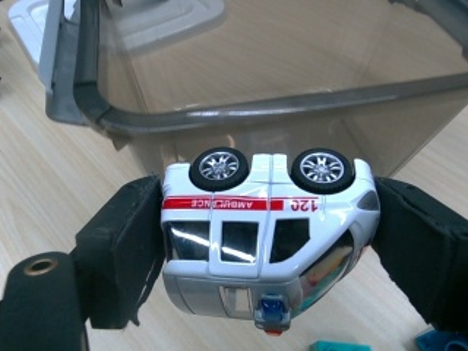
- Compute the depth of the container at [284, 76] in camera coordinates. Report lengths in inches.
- The container at [284, 76] sits about 13.4 inches away.
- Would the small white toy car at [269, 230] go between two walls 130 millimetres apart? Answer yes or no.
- yes
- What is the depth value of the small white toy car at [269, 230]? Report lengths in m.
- Estimated at 0.083 metres.
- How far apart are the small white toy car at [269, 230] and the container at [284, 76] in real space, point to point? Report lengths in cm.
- The distance is about 28.7 centimetres.
